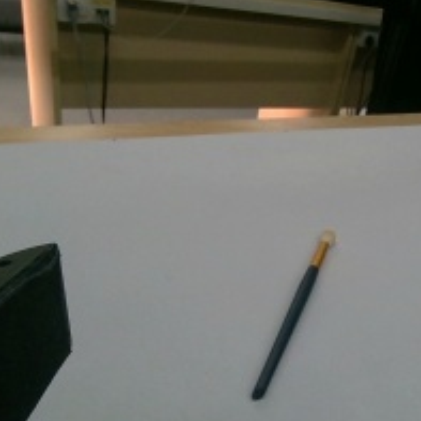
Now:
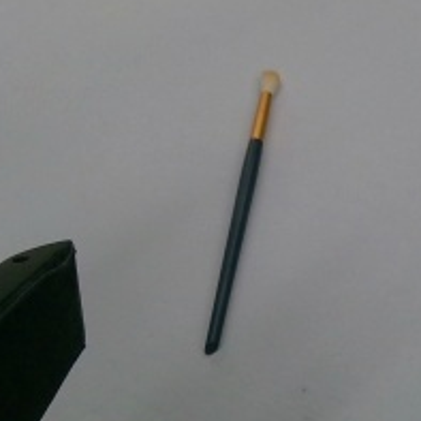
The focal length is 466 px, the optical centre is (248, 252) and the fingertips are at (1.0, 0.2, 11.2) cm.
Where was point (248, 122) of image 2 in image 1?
[308, 257]
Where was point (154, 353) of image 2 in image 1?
[206, 387]
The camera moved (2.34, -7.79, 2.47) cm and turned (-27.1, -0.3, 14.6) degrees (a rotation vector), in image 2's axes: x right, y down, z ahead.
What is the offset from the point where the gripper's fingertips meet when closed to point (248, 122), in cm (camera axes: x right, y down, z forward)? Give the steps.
Match in image 1: (308, 257)
Lens distortion: small
Corrected for the turn = (308, 257) rotated by (27.1, 0.3, -14.6) degrees = (287, 4)
Parallax in y = 4 - 122 = -118 px
Pixels from centre = 4 - 252 = -248 px
Depth = (focal length * move down - pixels from centre * move ahead) / parallax = (466 * (-7.79) - (-248) * 2.47) / (-118) = (-3630.14 - (-612.56)) / (-118) = -3017.58 / (-118) = 25.6 cm
Right of the camera = (x - centre x) * depth / focal length = (248 - 248) * 25.6 / 466 = 0.0 cm
Down from the camera = (y - centre y) * depth / focal length = (122 - 252) * 25.6 / 466 = -7.1 cm
From the fingertips = (right, down, depth) - fingertips = (0.0, -7.1, 25.6) - (1.0, 0.2, 11.2) = (-1.0, -7.3, 14.4) cm
If I closed now, would that point be between the fingertips? no
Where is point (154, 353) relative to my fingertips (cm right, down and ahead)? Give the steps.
Match in image 1: (206, 387)
Lens distortion: small
Corrected for the turn = (206, 387) rotated by (27.1, 0.3, -14.6) degrees = (216, 170)
Parallax in y = 170 - 353 = -183 px
Pixels from centre = 170 - 252 = -82 px
Depth = (focal length * move down - pixels from centre * move ahead) / parallax = (466 * (-7.79) - (-82) * 2.47) / (-183) = (-3630.14 - (-202.54)) / (-183) = -3427.6 / (-183) = 18.7 cm
Right of the camera = (x - centre x) * depth / focal length = (154 - 248) * 18.7 / 466 = -3.8 cm
Down from the camera = (y - centre y) * depth / focal length = (353 - 252) * 18.7 / 466 = 4.1 cm
From the fingertips = (right, down, depth) - fingertips = (-3.8, 4.1, 18.7) - (1.0, 0.2, 11.2) = (-4.8, 3.9, 7.5) cm
If I closed now, would that point be between the fingertips? no
